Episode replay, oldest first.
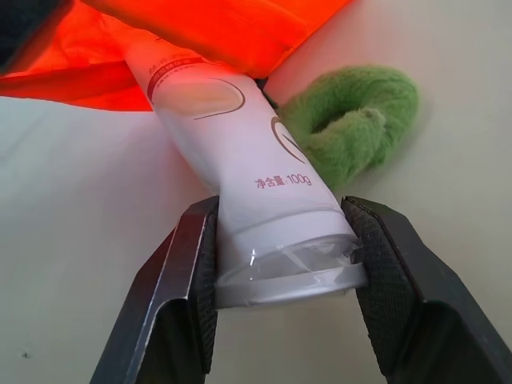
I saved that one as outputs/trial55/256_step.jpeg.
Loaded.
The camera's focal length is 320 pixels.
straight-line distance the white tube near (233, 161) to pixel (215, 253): 3 cm.
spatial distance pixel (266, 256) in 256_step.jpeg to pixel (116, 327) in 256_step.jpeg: 3 cm.
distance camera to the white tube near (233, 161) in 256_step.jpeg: 9 cm.
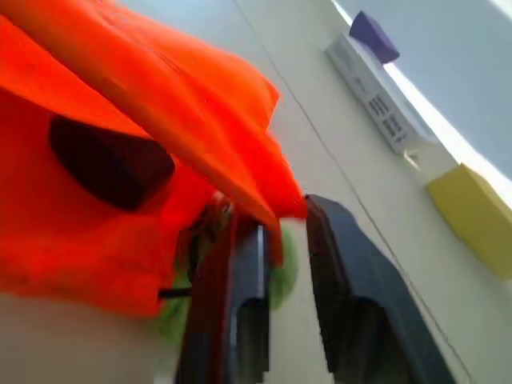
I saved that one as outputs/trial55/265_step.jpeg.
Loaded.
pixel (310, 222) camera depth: 8 cm.
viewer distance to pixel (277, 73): 31 cm.
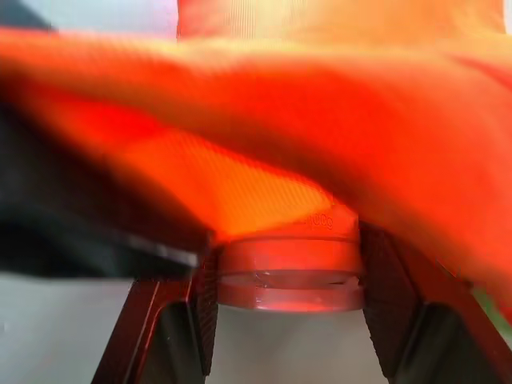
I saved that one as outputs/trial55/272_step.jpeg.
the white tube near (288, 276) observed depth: 7 cm.
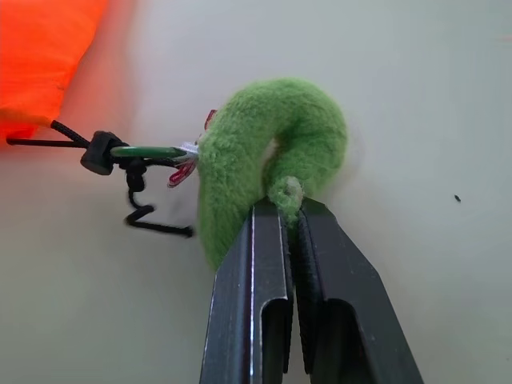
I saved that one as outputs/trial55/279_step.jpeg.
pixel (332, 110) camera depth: 10 cm.
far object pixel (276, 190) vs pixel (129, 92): Pixel (129, 92).
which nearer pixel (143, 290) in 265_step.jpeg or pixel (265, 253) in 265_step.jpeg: Pixel (265, 253) in 265_step.jpeg.
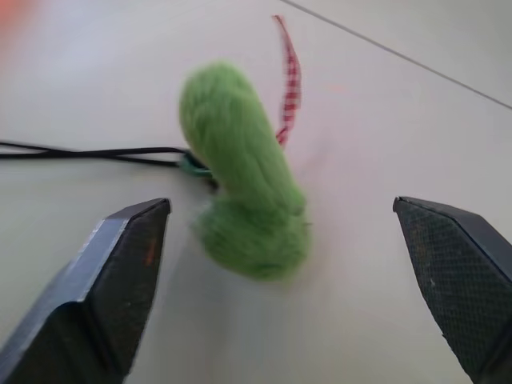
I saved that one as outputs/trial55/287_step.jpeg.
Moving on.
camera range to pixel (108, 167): 13 cm.
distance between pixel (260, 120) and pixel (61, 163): 9 cm.
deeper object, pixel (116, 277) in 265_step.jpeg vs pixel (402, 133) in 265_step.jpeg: Pixel (402, 133) in 265_step.jpeg.
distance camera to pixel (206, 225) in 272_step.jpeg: 7 cm.
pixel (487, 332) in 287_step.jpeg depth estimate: 6 cm.
